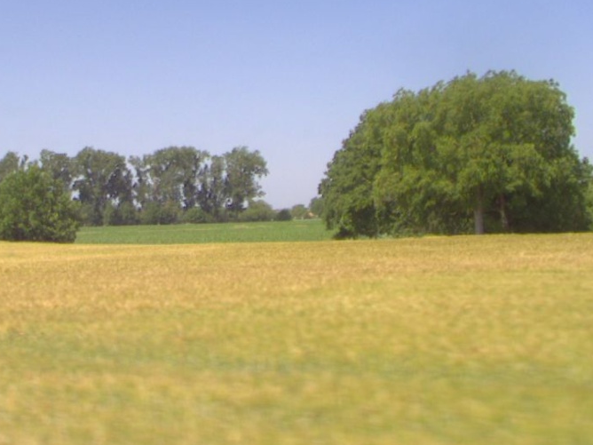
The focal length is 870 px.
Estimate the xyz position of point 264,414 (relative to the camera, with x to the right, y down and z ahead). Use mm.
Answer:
(-331, 1792, 8573)

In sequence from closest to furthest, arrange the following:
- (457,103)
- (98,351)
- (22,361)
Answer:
(22,361) → (98,351) → (457,103)

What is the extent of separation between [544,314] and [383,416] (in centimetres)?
983

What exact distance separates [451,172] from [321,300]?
6308cm

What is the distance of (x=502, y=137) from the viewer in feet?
271

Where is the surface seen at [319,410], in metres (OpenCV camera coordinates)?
(0.19, 1.75, 8.63)

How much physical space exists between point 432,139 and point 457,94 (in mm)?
4711

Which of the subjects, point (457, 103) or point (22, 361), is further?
point (457, 103)

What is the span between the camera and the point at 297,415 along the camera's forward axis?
8521 millimetres

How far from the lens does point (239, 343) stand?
46.6 feet

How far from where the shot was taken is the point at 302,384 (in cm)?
988

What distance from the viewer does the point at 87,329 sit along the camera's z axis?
15.7 metres

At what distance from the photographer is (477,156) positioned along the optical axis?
82.1 metres

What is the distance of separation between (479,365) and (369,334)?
2.43m

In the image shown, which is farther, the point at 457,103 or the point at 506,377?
the point at 457,103

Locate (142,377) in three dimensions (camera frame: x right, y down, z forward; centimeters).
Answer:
(-183, 177, 1023)

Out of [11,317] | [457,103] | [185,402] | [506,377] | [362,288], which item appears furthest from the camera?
[457,103]

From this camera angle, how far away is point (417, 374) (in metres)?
12.0

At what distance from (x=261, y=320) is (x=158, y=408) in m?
7.97

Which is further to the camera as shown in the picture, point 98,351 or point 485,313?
point 485,313

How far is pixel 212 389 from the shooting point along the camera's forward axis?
369 inches

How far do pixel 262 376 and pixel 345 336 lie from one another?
3.56m

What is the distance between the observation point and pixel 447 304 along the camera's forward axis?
1915cm
